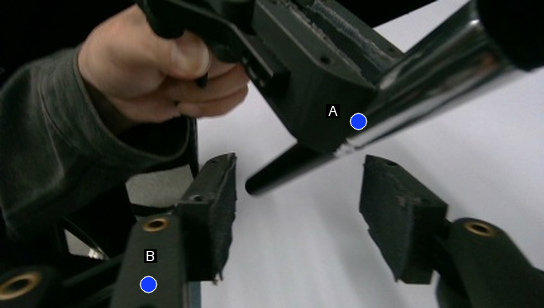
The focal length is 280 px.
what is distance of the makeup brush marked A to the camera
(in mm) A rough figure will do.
around 50 millimeters

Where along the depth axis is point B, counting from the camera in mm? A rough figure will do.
around 63 millimeters

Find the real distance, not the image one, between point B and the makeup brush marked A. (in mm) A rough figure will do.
around 58 millimeters

